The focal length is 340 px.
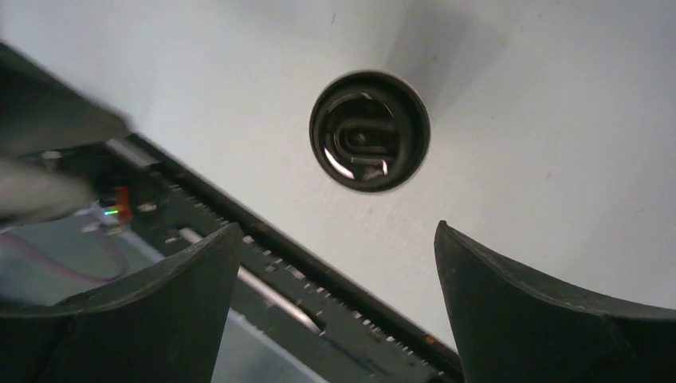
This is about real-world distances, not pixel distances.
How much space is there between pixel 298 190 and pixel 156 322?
1.039 ft

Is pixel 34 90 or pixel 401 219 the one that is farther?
pixel 401 219

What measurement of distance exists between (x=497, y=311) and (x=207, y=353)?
0.088 m

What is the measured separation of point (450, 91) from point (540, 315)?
0.273 meters

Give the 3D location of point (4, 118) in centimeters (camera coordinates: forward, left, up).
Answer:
(20.3, 20.1, 4.4)

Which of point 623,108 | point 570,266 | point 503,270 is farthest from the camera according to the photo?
point 570,266

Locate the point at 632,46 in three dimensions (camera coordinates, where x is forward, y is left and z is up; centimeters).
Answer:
(25.8, -22.1, 11.0)

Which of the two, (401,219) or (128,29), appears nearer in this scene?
(401,219)

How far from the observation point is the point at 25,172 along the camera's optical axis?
14.5 centimetres

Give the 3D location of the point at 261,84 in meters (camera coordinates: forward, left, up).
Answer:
(0.374, 0.087, 0.116)

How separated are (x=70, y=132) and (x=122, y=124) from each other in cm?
3.0

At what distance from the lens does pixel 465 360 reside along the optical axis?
0.113 m

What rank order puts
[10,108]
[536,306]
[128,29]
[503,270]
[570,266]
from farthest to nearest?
[128,29]
[570,266]
[10,108]
[503,270]
[536,306]

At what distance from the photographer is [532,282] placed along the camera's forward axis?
85 millimetres

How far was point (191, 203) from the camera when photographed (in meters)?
0.452

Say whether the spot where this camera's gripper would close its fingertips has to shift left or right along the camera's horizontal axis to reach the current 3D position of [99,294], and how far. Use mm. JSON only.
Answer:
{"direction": "left", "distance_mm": 53}

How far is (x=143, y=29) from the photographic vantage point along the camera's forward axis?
407 millimetres

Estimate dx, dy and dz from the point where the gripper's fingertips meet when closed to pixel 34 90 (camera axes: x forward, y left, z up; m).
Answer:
(0.053, 0.180, 0.077)

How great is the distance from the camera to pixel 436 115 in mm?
320

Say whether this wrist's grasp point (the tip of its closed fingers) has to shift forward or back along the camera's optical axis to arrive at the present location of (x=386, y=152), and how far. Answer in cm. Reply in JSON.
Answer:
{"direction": "forward", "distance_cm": 8.1}

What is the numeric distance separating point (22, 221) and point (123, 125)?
95 mm

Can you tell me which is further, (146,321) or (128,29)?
(128,29)

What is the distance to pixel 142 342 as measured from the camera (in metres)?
0.073

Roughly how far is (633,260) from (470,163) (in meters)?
0.161

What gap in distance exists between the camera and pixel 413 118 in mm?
223

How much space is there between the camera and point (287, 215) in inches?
16.09

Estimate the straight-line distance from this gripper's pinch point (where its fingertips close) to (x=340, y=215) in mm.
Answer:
235
